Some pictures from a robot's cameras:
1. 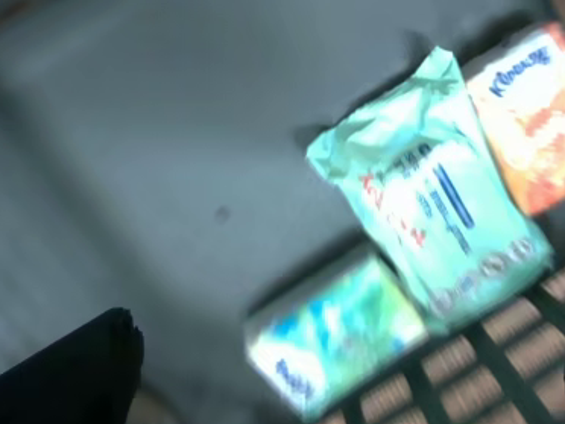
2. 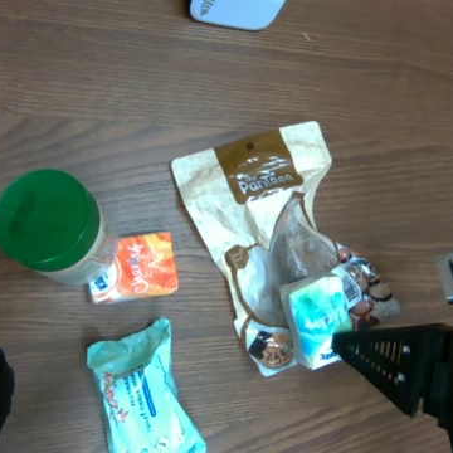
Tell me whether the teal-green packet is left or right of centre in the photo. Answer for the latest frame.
Left
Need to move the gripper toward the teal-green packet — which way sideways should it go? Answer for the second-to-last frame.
Right
